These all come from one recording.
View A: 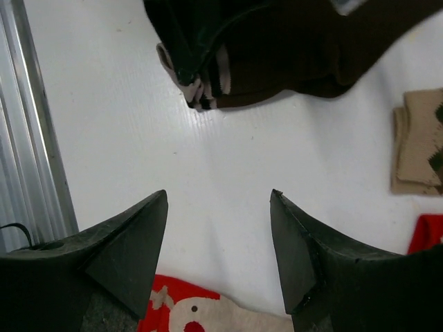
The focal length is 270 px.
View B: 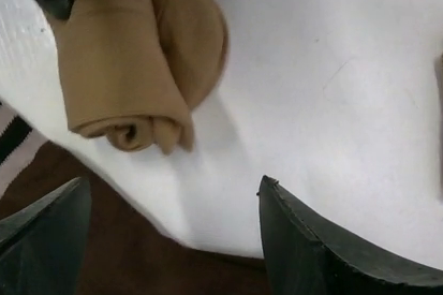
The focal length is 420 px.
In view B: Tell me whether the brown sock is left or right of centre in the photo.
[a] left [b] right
a

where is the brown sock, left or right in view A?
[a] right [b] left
a

